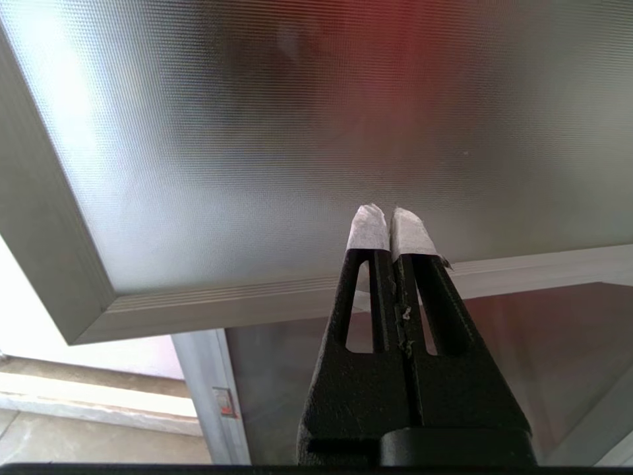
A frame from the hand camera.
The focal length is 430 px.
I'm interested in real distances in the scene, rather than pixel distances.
The distance separating the spot at pixel (66, 381) and the spot at pixel (213, 348) is roughly 31in.
From the spot at pixel (152, 396) to the spot at pixel (233, 411) it is 21in.
Out of the spot at pixel (262, 394) and the spot at pixel (152, 396), the one further from the camera is the spot at pixel (152, 396).
A straight line from the spot at pixel (227, 357) to the spot at pixel (24, 368) would be 34in long.
Seen from the camera, the spot at pixel (233, 411) lies at a depth of 27in.
